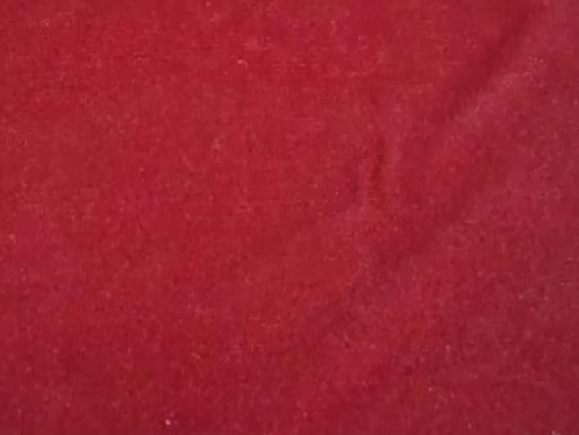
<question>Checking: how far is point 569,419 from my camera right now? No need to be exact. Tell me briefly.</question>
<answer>39 cm, roughly.</answer>
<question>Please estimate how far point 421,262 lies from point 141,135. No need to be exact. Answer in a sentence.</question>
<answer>They're about 10 cm apart.</answer>
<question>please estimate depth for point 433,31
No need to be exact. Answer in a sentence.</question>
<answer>It's 45 cm away.</answer>
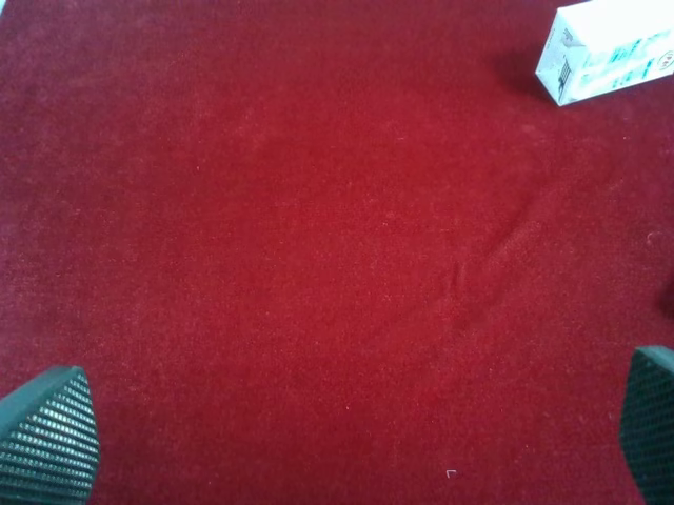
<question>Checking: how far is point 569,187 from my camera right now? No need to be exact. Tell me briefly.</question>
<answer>46 cm, roughly.</answer>
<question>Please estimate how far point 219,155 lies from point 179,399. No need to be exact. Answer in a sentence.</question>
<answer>They're about 18 cm apart.</answer>
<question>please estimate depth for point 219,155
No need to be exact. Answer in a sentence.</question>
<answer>It's 47 cm away.</answer>
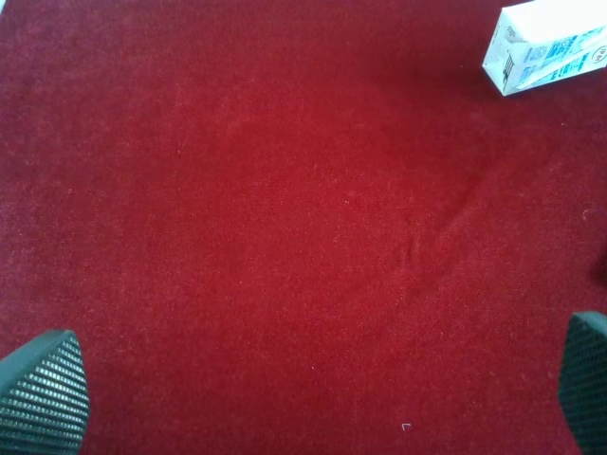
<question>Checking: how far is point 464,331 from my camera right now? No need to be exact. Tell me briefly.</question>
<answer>38 cm, roughly.</answer>
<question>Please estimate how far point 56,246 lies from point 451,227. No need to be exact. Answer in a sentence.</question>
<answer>They're about 28 cm apart.</answer>
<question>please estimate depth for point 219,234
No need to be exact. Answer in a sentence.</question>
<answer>It's 42 cm away.</answer>
